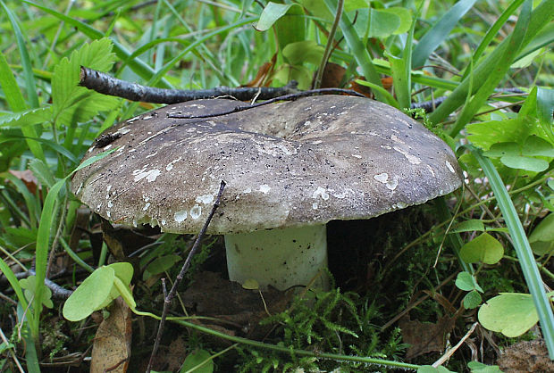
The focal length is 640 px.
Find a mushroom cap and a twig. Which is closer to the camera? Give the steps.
Mushroom cap: pixel (264, 165), depth ≈ 18.8 cm
Twig: pixel (172, 95), depth ≈ 26.1 cm
Depths: 18.8 < 26.1
Answer: mushroom cap
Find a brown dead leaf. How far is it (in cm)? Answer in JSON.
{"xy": [233, 303], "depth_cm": 22.7}
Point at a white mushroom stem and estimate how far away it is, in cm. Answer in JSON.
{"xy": [279, 257], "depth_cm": 22.8}
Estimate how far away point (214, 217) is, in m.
0.180
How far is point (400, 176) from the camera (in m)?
0.189
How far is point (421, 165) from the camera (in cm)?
19.6
